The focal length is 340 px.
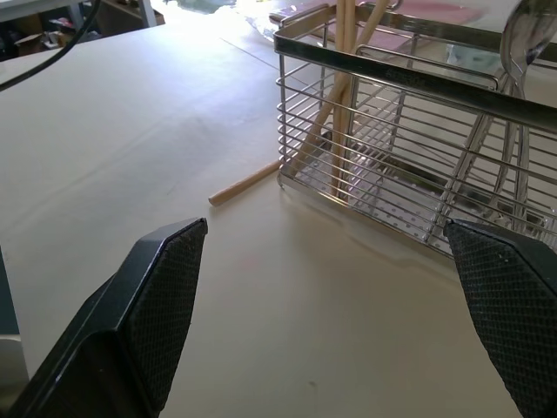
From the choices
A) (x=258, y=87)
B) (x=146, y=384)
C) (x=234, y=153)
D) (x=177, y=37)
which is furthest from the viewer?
(x=177, y=37)

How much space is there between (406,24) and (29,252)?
340 millimetres

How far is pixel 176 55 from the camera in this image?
0.59 m

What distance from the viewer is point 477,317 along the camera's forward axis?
84 mm

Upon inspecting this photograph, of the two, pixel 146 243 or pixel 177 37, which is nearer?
pixel 146 243

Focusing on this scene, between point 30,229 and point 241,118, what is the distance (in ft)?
0.83

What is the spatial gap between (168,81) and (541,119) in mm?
483

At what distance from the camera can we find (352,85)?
8.94 inches

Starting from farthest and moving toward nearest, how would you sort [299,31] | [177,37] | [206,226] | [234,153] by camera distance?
[177,37], [234,153], [299,31], [206,226]

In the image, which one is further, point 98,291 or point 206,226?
point 206,226

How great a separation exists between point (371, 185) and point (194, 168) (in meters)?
0.18

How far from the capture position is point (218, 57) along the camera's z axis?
58.4cm

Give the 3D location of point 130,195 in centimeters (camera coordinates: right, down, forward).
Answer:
(-13.7, -1.3, 32.8)

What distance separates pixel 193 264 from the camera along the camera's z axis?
9.0 cm

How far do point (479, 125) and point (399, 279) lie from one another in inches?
4.66

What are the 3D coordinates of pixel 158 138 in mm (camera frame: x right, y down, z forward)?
(-135, -82, 399)

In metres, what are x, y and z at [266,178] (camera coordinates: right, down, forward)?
(-0.008, -0.030, 0.343)

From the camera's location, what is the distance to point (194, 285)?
9.0cm

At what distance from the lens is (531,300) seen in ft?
0.22

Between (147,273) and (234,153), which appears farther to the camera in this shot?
(234,153)

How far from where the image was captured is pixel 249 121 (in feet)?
1.38

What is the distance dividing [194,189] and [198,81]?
9.85 inches

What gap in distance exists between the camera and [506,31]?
0.18 m
